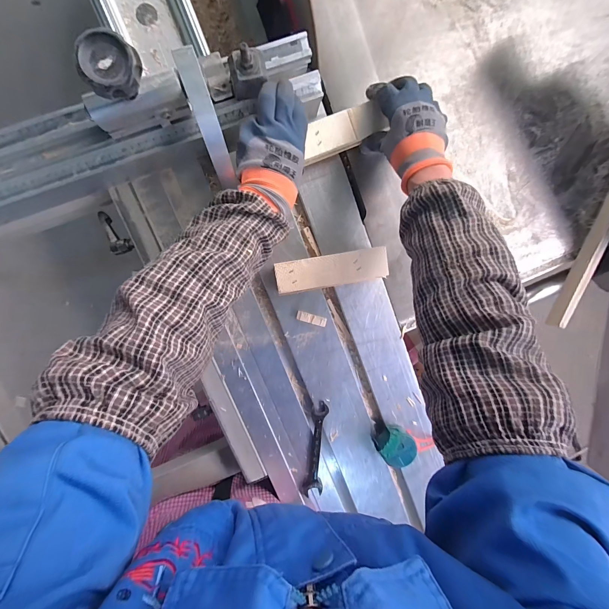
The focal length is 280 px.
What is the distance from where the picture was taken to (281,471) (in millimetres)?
516

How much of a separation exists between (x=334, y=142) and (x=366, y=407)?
0.452m

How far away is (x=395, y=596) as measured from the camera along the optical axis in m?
0.152

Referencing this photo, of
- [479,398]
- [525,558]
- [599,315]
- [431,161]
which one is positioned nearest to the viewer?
[525,558]

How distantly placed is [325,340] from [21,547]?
39.5cm

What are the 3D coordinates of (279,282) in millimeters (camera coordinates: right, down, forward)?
(-39, -34, 435)

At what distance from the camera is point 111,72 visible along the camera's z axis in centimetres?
26.9

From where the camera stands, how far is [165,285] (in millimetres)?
264

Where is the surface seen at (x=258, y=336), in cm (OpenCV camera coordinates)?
(-7.8, 5.4, 47.1)

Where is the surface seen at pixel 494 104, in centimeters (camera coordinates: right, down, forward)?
(32.5, -34.3, 48.2)

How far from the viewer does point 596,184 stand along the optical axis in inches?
20.27

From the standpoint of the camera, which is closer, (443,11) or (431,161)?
(431,161)

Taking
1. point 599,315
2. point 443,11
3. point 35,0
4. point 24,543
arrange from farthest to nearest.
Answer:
point 35,0
point 599,315
point 443,11
point 24,543

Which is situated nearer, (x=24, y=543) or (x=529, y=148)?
(x=24, y=543)

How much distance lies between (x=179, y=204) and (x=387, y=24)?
43.9 centimetres

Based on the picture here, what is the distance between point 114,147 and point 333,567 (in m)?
0.488

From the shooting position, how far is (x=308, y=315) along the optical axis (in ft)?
1.543

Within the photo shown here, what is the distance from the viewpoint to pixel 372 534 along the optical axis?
0.234 m

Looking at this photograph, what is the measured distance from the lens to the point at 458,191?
31.0 centimetres

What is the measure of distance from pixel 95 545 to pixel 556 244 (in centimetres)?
72.7

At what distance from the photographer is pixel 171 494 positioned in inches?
20.16

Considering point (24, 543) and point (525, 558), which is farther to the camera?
point (525, 558)

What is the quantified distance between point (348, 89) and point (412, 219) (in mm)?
269
